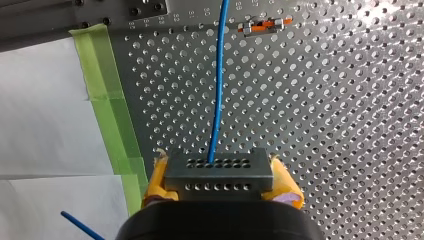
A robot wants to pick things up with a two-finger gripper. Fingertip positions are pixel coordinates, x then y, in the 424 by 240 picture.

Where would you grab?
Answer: [[263, 5], [266, 43]]

